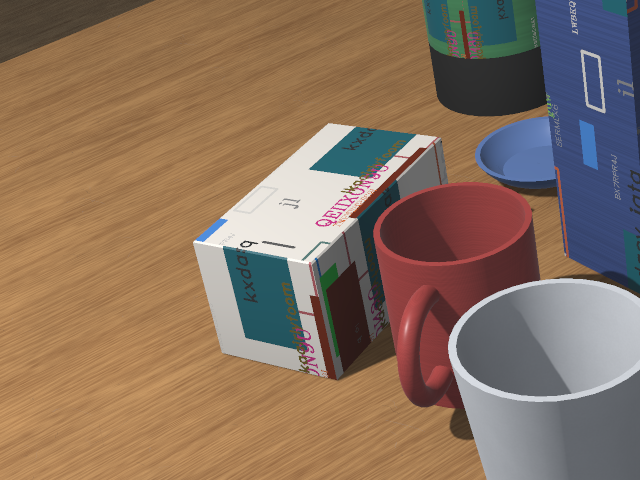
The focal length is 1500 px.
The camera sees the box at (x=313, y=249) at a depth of seven hundred six millimetres.
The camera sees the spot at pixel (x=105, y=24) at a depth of one thousand one hundred ninety-nine millimetres.
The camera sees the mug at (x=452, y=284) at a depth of six hundred fifty-nine millimetres.
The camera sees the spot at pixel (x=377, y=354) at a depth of seven hundred forty-four millimetres.
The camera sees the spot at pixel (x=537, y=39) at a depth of nine hundred eighteen millimetres.
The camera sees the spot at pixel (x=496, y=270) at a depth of six hundred fifty-nine millimetres.
